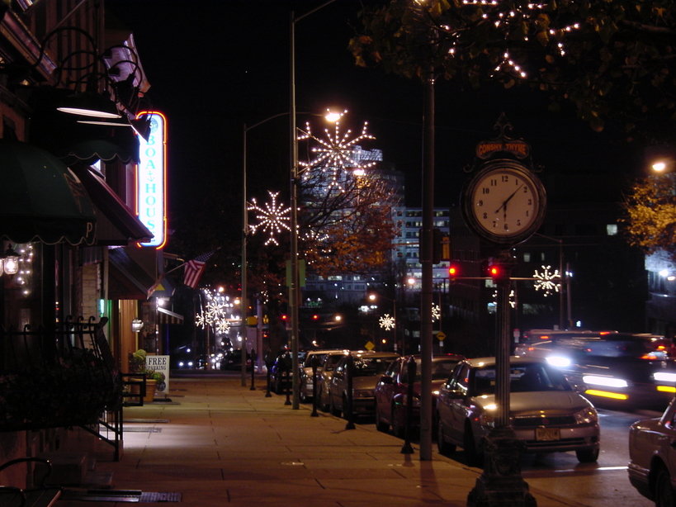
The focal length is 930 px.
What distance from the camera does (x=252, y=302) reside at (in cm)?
5478

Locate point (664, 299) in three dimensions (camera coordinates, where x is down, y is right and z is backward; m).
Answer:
(3.11, 22.12, -63.31)

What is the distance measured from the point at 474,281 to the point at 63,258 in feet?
169

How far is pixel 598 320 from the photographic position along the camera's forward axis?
6938 centimetres

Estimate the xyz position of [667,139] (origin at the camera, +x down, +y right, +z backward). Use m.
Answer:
(-1.52, 4.38, -12.41)

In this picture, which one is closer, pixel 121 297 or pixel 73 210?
pixel 73 210

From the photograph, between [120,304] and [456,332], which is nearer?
[120,304]

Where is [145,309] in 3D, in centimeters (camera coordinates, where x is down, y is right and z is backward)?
(194, -670, -3253)

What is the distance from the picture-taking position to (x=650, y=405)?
69.6 feet

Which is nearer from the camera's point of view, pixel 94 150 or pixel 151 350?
pixel 94 150

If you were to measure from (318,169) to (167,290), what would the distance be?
27.5ft

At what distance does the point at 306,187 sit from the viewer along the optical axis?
3872 cm

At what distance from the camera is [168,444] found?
15586mm

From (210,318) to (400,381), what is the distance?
43.7m

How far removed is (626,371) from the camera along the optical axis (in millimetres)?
21531

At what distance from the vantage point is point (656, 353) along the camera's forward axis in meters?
22.1

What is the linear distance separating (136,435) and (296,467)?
4974 millimetres

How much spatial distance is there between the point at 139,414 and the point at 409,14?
652 inches

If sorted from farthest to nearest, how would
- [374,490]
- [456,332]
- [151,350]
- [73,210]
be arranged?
[456,332], [151,350], [374,490], [73,210]

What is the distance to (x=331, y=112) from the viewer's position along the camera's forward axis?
2648 centimetres

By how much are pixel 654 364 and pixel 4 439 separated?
16607mm

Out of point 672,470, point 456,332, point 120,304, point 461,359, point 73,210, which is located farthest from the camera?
point 456,332

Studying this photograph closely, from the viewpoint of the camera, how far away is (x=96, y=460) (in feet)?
41.0
